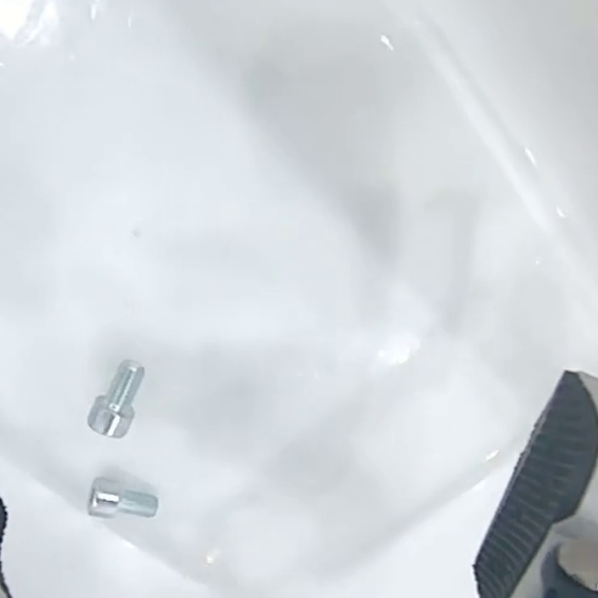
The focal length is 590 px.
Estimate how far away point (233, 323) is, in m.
0.173
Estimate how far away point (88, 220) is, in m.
0.157
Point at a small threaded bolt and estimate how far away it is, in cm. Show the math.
Pixel: (111, 497)
Edges: (90, 495), (157, 508)
Size in pixels = √((157 − 90)² + (508 − 495)²) = 68 px
True size ≈ 2.3 cm
Distance = focal length × true size ÷ size in pixels = 590 × 2.3 ÷ 68 = 20.0 cm
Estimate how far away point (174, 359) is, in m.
0.178
